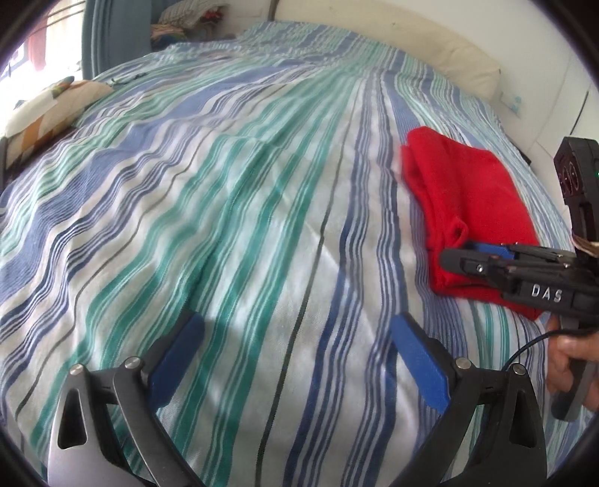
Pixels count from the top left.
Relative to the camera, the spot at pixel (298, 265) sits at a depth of 125 mm.
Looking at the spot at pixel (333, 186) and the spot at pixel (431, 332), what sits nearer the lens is the spot at pixel (431, 332).
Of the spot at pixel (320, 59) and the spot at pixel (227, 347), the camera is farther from the spot at pixel (320, 59).
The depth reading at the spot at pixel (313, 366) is 95 mm.
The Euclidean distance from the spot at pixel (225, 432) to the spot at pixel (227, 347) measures 40 mm.
